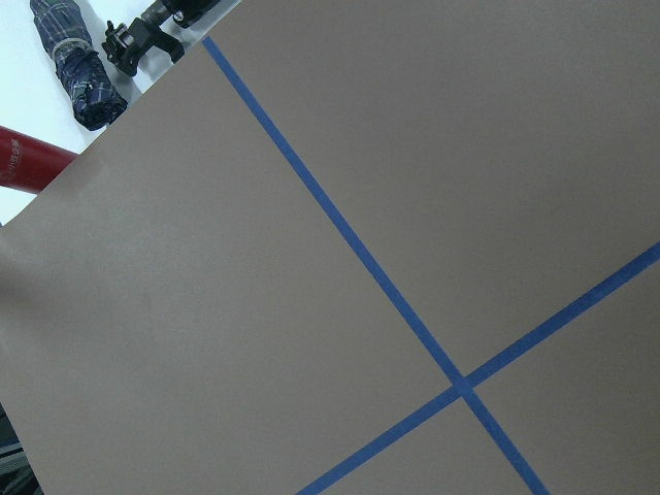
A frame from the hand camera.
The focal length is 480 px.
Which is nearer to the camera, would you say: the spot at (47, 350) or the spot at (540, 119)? Pretty sure it's the spot at (540, 119).
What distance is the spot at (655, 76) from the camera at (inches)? 13.9 inches or so.
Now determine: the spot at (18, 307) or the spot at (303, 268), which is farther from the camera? The spot at (18, 307) sits farther back.
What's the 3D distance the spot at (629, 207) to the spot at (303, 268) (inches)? roughly 10.1 inches
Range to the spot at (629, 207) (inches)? About 13.8 inches from the camera.
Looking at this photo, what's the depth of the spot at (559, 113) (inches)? It's roughly 14.6 inches from the lens.
